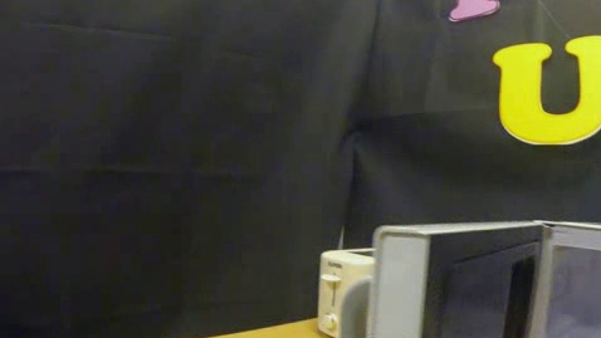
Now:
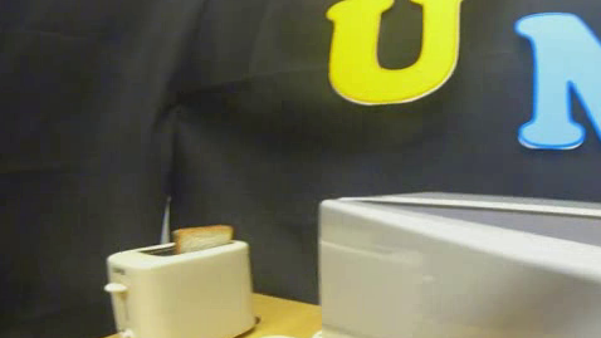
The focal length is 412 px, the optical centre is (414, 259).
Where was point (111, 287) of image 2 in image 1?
[325, 277]
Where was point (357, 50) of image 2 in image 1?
[523, 95]
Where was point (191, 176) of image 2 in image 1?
[371, 195]
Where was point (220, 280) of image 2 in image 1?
hidden
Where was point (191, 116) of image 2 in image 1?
[369, 141]
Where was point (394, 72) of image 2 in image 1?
[556, 116]
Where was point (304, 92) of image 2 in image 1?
[475, 128]
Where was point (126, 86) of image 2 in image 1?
[310, 110]
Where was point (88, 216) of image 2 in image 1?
[277, 221]
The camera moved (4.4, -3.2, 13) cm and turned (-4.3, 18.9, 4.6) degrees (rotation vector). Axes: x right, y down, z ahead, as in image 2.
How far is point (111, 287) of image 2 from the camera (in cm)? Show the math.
In image 1: (325, 277)
Lens distortion: too large to triangulate
Estimated depth ≈ 43.2 cm
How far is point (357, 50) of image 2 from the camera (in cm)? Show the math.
In image 1: (523, 95)
Lens distortion: too large to triangulate
Estimated depth ≈ 69.9 cm
